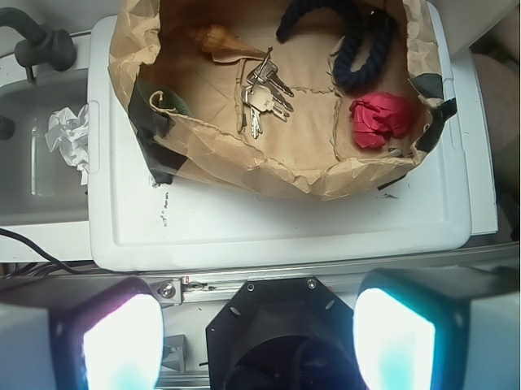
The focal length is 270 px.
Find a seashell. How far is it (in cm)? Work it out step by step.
Pixel: (216, 41)
Edges: (214, 60), (231, 33)
Apparent size = sqrt((231 - 214)^2 + (60 - 33)^2) = 32 px
Actual size ≈ 3.2 cm
Distance from the camera = focal length * actual size / apparent size = 270 * 3.2 / 32 = 27.0 cm
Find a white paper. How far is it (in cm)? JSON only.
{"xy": [67, 134], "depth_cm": 31.8}
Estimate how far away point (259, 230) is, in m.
0.28
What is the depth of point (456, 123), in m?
0.28
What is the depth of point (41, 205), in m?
0.32
